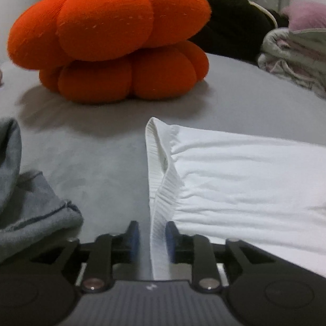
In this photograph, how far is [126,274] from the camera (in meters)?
0.123

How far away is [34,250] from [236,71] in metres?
0.661

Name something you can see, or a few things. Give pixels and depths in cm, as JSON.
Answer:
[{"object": "orange pumpkin cushion", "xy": [111, 43], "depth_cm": 19.4}]

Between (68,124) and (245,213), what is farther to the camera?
(68,124)

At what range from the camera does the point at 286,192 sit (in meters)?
0.192

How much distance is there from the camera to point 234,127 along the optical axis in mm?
282

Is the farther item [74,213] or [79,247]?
[74,213]

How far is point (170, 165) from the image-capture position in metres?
0.196

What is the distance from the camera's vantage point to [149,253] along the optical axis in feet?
0.445

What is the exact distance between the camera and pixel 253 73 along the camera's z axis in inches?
23.20

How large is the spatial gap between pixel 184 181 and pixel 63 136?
166 mm

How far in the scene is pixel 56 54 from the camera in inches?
7.80

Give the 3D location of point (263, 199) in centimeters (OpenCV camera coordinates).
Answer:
(10.5, 3.6, 18.2)

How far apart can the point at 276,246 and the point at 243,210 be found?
1.92 inches

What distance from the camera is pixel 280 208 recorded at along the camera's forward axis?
175mm

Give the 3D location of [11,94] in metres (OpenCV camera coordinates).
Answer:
(-0.362, -0.177, 0.349)

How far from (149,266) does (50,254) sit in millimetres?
76

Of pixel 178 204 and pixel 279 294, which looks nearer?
pixel 279 294
